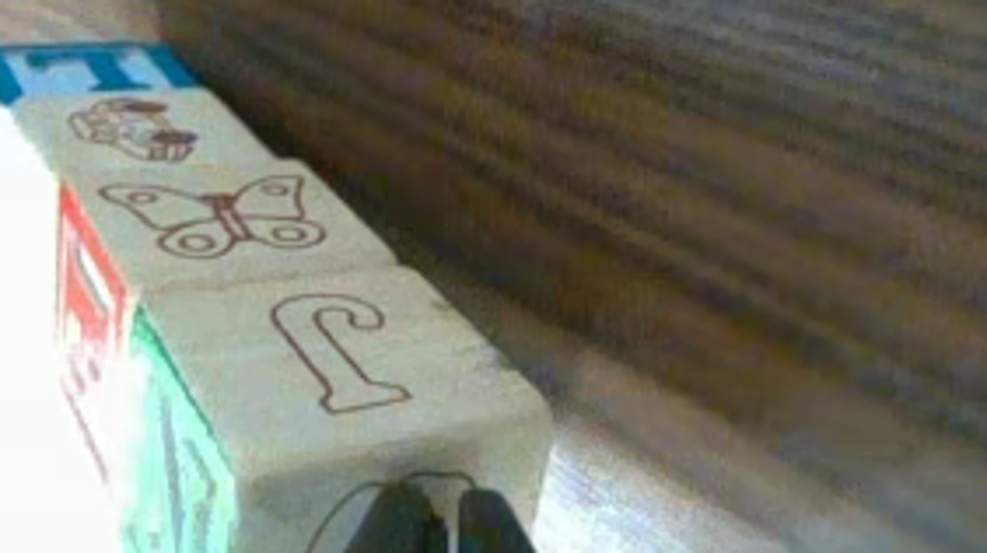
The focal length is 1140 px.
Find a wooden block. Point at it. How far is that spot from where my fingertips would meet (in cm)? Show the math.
Where the fingertips would meet: at (432, 542), depth ≈ 9.5 cm
Wooden block: at (323, 386), depth ≈ 10.2 cm
Forward = object depth − fingertip depth = 10.2 − 9.5 = 0.7 cm
Right of the fingertips ≈ -1.0 cm
Down from the fingertips ≈ -1.1 cm
Distance = √(forward² + right² + down²) = √(0.7² + (-1.0)² + (-1.1)²) = 1.6 cm
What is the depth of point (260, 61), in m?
0.17
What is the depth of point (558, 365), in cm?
12.7
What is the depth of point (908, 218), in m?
0.09
